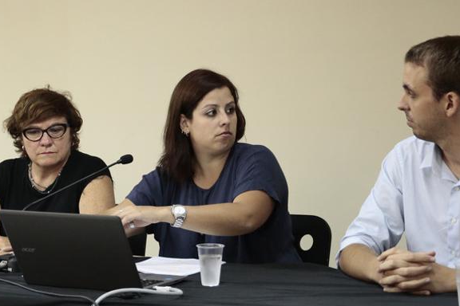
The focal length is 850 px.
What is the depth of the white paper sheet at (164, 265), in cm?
220.5
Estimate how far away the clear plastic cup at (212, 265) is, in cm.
191.2
